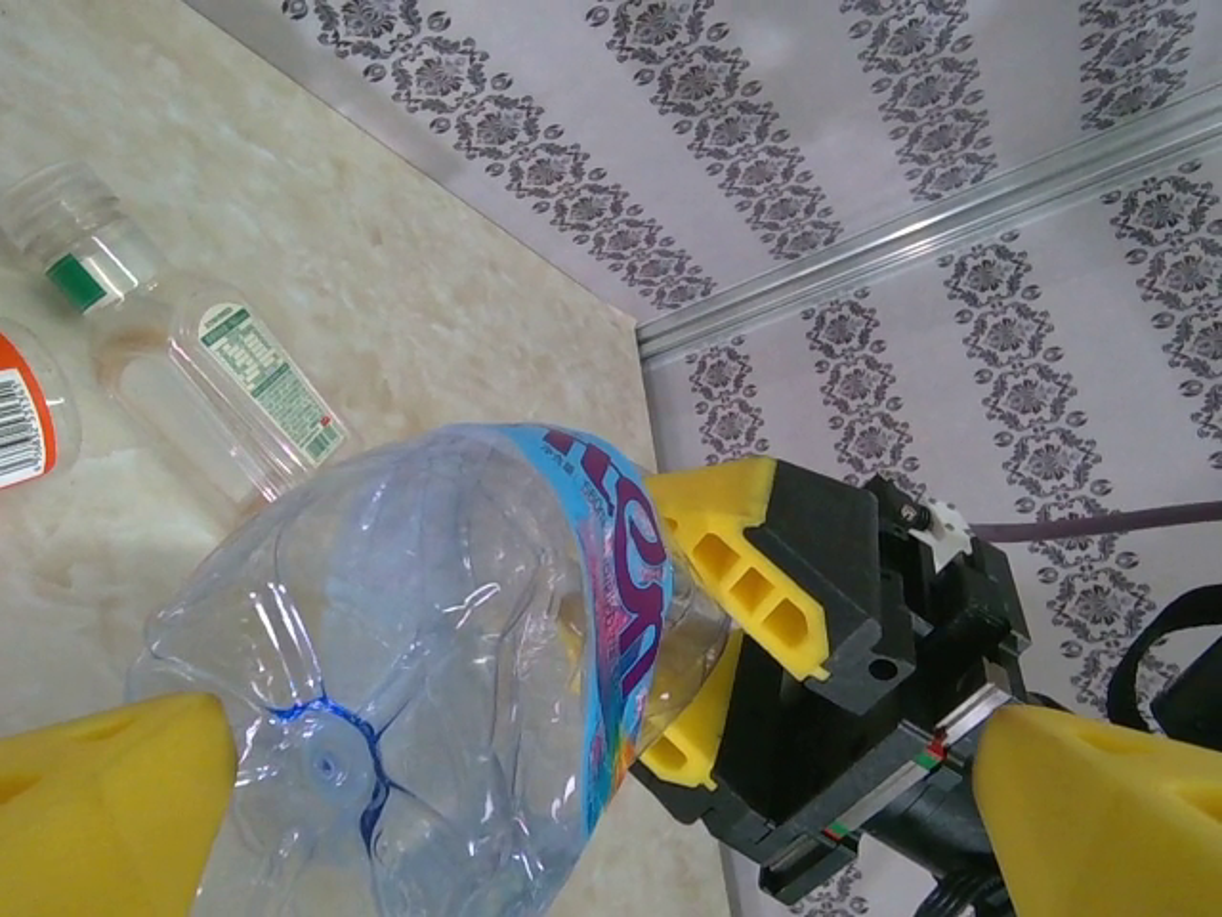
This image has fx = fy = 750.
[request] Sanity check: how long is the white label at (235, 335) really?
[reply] 3.0 inches
